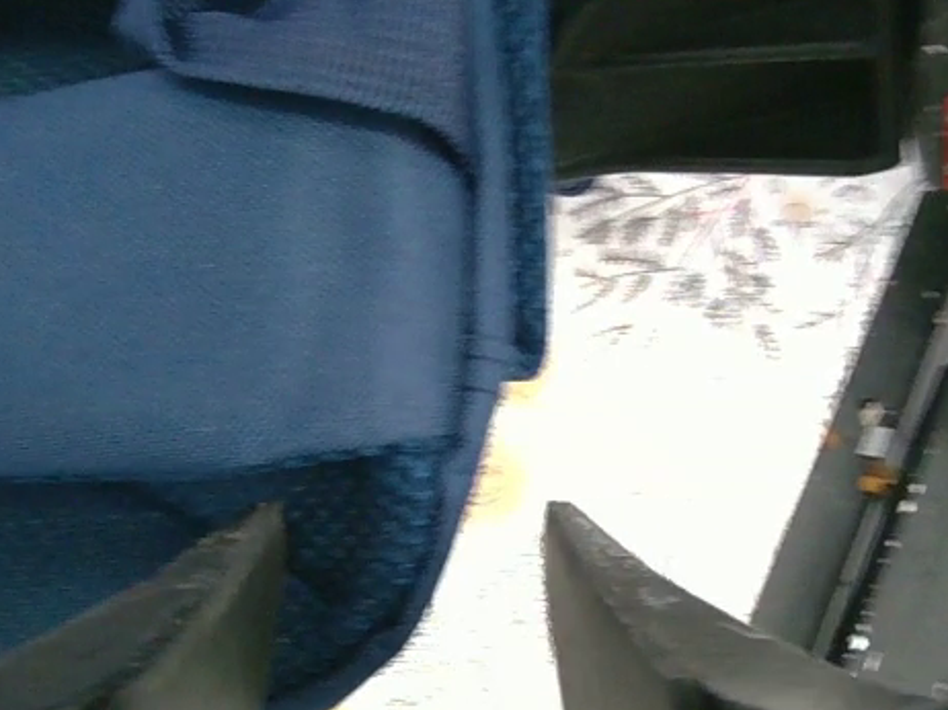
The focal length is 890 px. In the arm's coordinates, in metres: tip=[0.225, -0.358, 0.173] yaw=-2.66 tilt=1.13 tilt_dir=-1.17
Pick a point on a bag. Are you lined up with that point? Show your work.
Bag: pixel (50, 189)
Going straight down, the gripper lands at: (414, 520)
Error right in the image ≈ -0.060 m
Error up in the image ≈ 0.048 m
Image right, in the arm's axes = (cos(yaw), sin(yaw)) = (cos(-2.66), sin(-2.66)) = (-0.886, -0.463)
Image up, in the arm's axes = (-sin(yaw), cos(yaw)) = (0.463, -0.886)
Move = error right × image right + error up × image up = -0.060 × (-0.886, -0.463) + 0.048 × (0.463, -0.886) = (0.075, -0.015) m
Goal = tip + move = (0.225, -0.358) + (0.075, -0.015) = (0.300, -0.373) m
Distance to move = √(0.075² + (-0.015)²) = 0.076 m
Lined up (within 0.02 m)? 0.076 ≥ 0.02, so no
